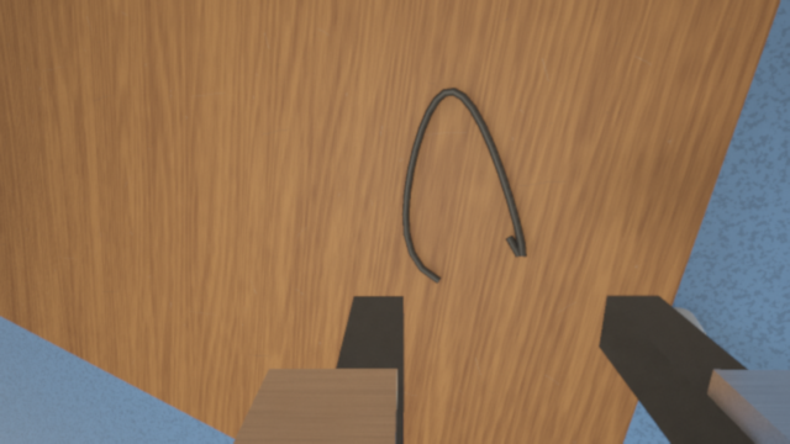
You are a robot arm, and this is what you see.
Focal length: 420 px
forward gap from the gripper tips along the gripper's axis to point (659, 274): 5.8 inches
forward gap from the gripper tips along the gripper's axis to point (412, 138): 8.5 inches
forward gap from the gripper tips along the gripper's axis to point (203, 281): 11.3 inches
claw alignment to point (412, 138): left: 0.9 inches, then up: 1.0 inches
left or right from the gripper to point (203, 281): left
